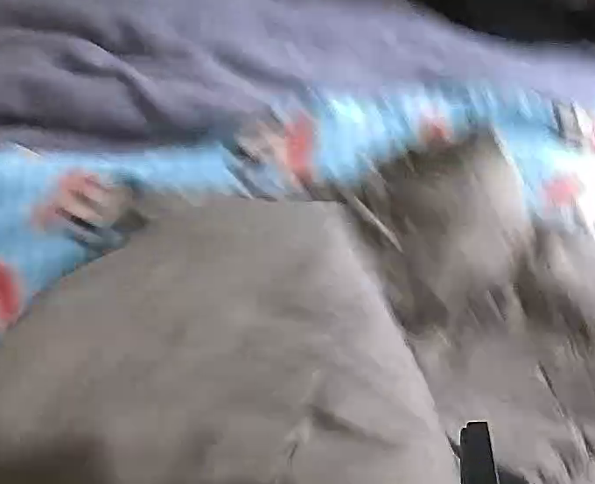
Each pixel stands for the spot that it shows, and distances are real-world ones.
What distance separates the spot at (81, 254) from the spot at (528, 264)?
It comes to 27.4 centimeters.

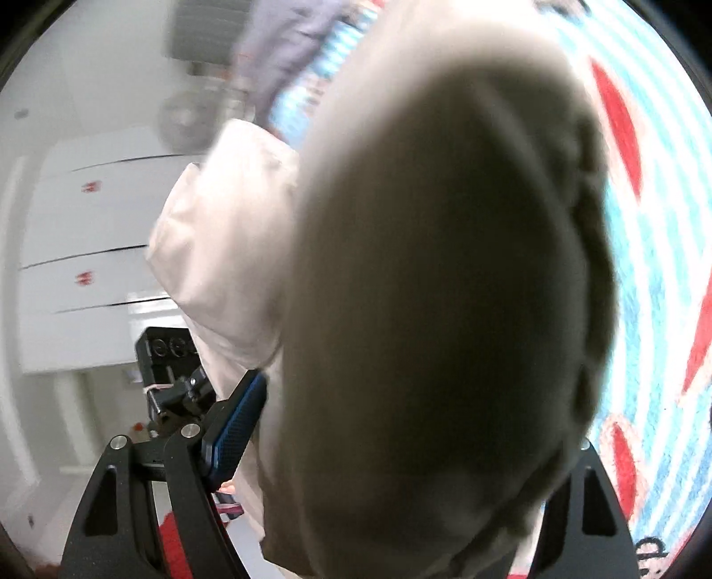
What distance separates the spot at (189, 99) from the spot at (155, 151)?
It comes to 49.6 centimeters.

